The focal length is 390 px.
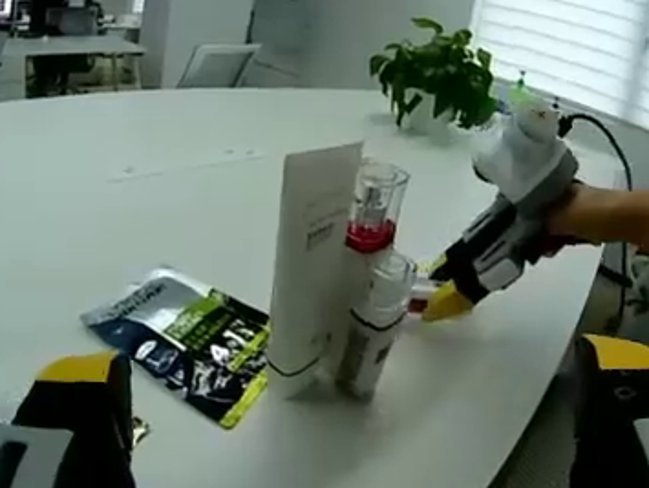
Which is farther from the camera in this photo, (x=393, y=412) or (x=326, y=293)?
(x=393, y=412)

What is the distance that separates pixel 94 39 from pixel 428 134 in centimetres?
269.8

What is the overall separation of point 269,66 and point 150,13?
1.319 m

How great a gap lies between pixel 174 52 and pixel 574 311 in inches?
113.39

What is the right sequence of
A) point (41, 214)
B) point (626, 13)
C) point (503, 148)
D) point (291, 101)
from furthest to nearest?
point (626, 13) > point (291, 101) > point (41, 214) > point (503, 148)

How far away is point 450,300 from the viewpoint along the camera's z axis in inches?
12.11

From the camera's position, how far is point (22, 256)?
0.319 meters

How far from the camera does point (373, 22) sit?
2641 millimetres

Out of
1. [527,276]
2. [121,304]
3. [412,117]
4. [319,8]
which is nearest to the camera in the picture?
[121,304]

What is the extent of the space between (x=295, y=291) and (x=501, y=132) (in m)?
0.189

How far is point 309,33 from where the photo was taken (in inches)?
120.71

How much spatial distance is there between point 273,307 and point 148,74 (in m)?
3.019

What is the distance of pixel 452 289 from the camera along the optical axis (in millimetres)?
308

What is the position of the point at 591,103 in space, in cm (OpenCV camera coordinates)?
(162.6, -78.1, 182.3)

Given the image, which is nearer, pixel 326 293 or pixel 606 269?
pixel 326 293

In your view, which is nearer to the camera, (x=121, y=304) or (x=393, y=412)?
(x=393, y=412)

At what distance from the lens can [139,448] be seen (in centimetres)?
20.7

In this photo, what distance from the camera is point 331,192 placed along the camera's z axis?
20.2cm

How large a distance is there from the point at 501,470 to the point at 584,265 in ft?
1.326

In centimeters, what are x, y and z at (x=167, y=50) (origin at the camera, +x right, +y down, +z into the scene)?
(-117.3, -134.6, 238.4)

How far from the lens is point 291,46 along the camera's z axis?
10.384 feet

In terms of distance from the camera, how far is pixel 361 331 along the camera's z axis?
24.7 centimetres

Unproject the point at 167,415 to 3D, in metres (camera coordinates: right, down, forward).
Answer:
(-0.108, 0.124, 0.235)
